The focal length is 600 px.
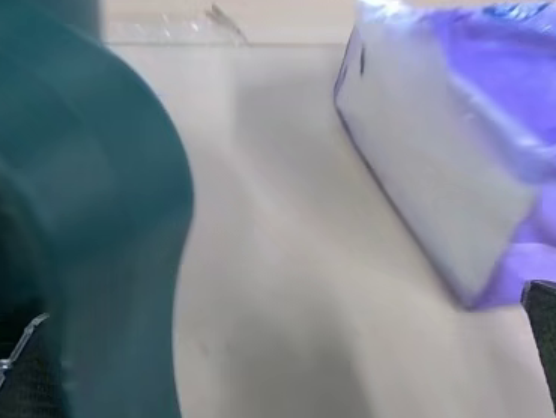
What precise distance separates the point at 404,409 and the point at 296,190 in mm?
78

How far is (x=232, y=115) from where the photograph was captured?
0.696 feet

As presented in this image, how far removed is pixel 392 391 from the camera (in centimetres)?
13.5

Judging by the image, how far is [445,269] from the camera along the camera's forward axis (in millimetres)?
164

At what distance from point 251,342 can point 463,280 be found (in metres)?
0.06

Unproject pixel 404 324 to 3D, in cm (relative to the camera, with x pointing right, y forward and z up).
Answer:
(3.2, 15.2, -2.9)

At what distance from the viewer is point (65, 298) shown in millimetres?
70

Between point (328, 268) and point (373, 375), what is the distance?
34 mm

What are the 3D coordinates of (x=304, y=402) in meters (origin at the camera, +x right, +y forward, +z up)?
(0.006, 0.128, -0.042)

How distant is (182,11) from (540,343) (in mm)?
219

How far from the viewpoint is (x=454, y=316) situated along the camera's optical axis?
0.16 m

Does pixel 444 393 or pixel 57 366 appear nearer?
pixel 57 366

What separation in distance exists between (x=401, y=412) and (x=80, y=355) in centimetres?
8.2

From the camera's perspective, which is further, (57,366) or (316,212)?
(316,212)

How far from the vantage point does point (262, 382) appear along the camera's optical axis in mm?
129

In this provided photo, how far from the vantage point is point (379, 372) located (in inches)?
5.45

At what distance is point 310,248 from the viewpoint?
0.17 meters

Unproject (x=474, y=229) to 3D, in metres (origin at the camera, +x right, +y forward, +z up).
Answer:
(0.050, 0.154, -0.005)

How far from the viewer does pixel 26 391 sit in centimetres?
6.7

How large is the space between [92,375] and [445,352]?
9.7cm
